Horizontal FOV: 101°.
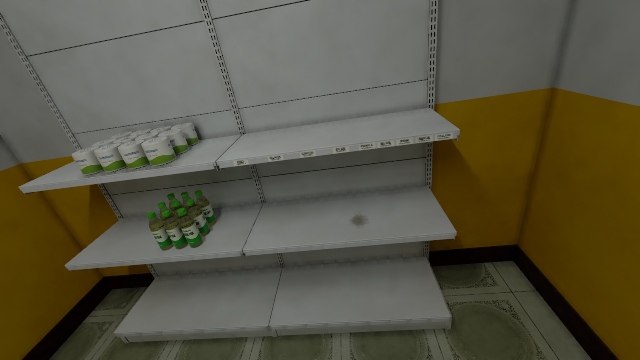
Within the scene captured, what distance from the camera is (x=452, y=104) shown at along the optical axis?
1316 millimetres

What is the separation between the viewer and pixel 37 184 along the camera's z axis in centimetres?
118.9

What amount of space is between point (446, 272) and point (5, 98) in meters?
2.738

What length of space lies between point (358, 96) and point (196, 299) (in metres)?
1.564

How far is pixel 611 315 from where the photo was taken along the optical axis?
42.83 inches

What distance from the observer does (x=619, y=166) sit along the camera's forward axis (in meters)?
0.986

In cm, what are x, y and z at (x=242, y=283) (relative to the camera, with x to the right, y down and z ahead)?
(-50.8, 67.9, 174.9)

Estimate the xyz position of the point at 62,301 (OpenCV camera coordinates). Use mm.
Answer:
(-1692, 798, 1752)

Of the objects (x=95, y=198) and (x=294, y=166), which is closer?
(x=294, y=166)

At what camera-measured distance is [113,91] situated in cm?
133.4

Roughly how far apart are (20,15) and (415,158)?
1.967 meters

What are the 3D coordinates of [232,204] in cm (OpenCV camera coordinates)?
(-52.9, 14.8, 161.2)

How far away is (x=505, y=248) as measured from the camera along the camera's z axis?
1.696m

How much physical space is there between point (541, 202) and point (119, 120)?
227.8 cm

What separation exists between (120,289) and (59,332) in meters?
0.409

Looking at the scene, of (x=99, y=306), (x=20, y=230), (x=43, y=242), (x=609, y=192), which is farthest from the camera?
(x=99, y=306)

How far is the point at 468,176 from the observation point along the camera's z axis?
4.888 feet

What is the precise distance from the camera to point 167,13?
1.162m

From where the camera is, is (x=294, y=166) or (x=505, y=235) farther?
(x=505, y=235)

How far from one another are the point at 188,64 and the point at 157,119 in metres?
0.349

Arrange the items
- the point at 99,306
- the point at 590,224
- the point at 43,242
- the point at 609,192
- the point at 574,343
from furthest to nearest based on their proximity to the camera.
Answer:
the point at 99,306
the point at 43,242
the point at 574,343
the point at 590,224
the point at 609,192

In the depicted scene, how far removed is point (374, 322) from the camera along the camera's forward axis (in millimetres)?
1382

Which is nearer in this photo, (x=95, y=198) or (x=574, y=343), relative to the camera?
(x=574, y=343)
